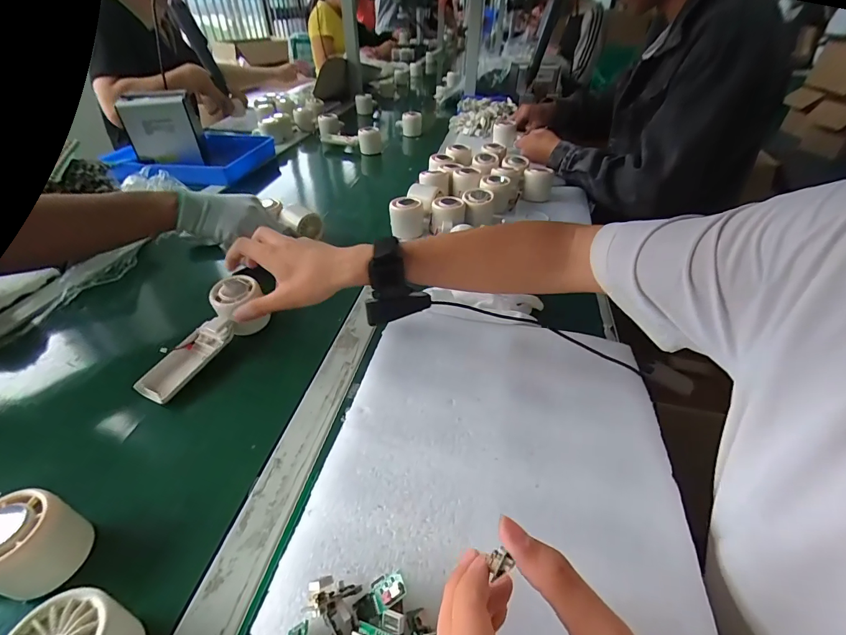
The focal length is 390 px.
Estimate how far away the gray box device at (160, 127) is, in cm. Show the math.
Opposite edges: (123, 127), (201, 127)
True size ≈ 17.0 cm
Size in pixels = 201 − 123 = 78 px
Depth = focal length × true size / size in pixels = 390 × 17.0 / 78 = 85.0 cm
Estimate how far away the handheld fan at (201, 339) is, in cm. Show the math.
Opposite edges: (133, 388), (260, 289)
True size ≈ 18.9 cm
Size in pixels = √((260 − 133)² + (388 − 289)²) = 161 px
Depth = focal length × true size / size in pixels = 390 × 18.9 / 161 = 45.8 cm
